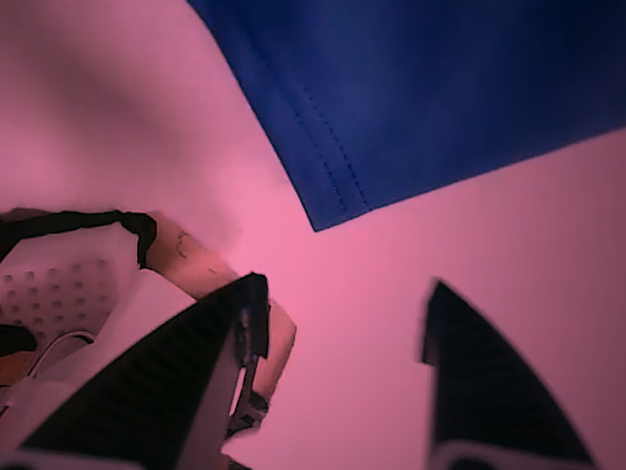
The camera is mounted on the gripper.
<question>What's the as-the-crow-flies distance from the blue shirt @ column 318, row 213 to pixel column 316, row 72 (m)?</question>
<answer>approx. 0.05 m</answer>
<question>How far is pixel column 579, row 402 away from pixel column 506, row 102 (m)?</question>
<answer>approx. 0.13 m</answer>
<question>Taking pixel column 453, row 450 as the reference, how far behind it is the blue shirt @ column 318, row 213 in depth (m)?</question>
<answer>approx. 0.10 m</answer>
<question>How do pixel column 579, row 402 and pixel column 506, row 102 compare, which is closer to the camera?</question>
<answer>pixel column 506, row 102</answer>
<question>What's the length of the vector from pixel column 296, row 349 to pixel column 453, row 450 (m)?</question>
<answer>approx. 0.15 m</answer>
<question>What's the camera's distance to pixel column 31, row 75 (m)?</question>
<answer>approx. 0.17 m</answer>
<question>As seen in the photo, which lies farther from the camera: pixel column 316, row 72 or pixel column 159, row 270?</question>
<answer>pixel column 159, row 270</answer>
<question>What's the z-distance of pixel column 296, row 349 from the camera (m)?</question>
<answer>approx. 0.23 m</answer>
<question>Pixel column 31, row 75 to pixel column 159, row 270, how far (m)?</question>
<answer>approx. 0.08 m</answer>
